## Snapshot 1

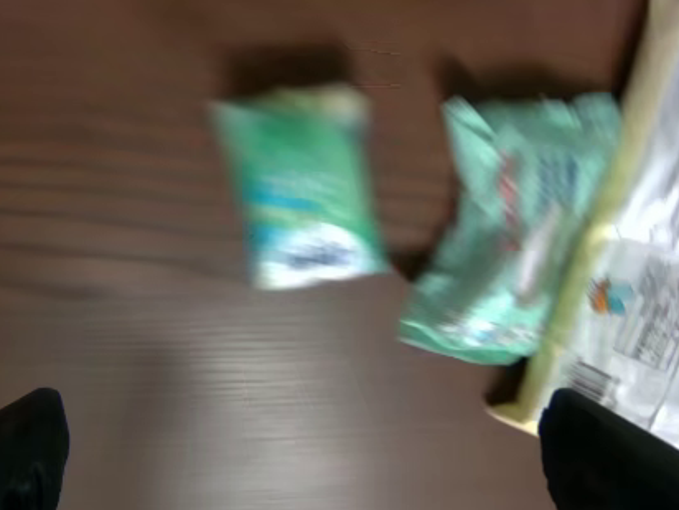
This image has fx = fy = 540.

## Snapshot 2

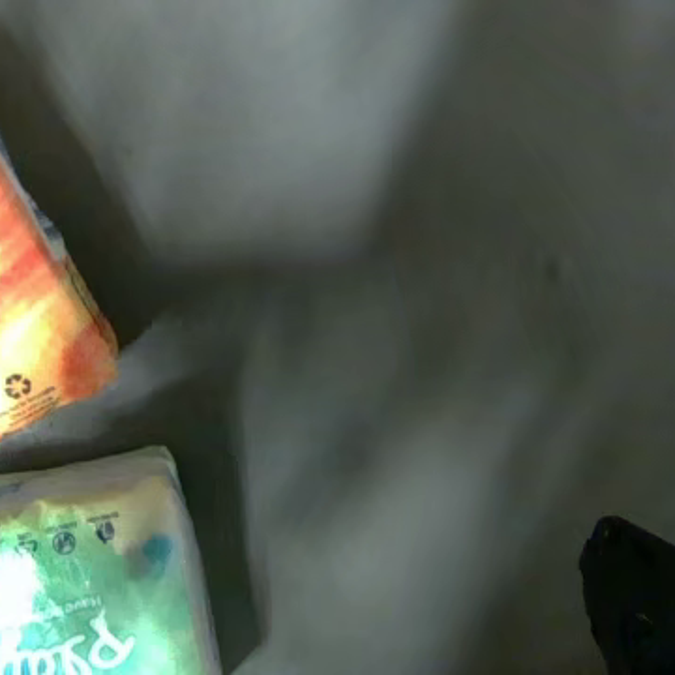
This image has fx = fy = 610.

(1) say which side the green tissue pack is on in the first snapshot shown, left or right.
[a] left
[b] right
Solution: [b]
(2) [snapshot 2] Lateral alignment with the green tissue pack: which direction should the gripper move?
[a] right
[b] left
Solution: [b]
